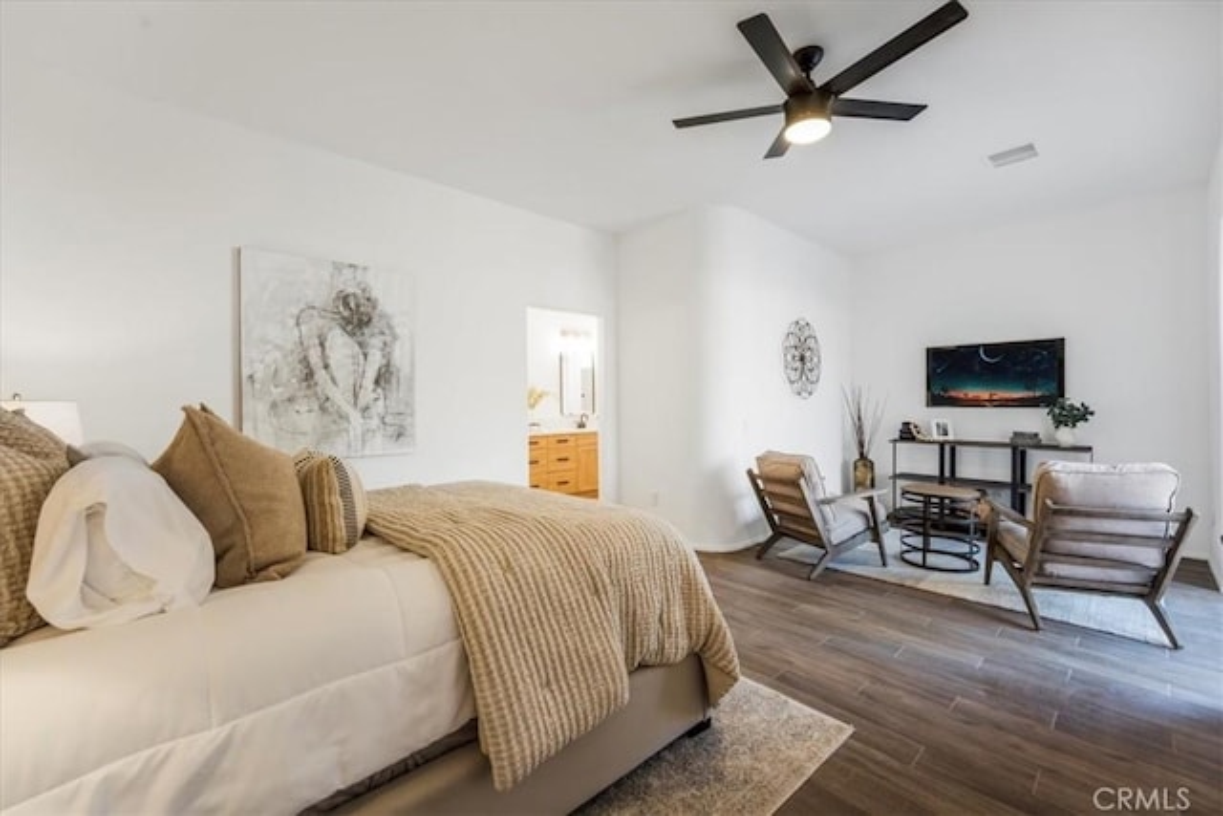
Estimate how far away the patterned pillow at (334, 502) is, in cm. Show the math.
Endpoints: (322, 452), (339, 554)
Actual span ~ 31.2 cm
Span in the image = sqrt((339 - 322)**2 + (554 - 452)**2) = 103 px
Focal length ~ 530 px
Distance = focal length * actual span / span in the image = 530 * 31.2 / 103 = 160.5 cm
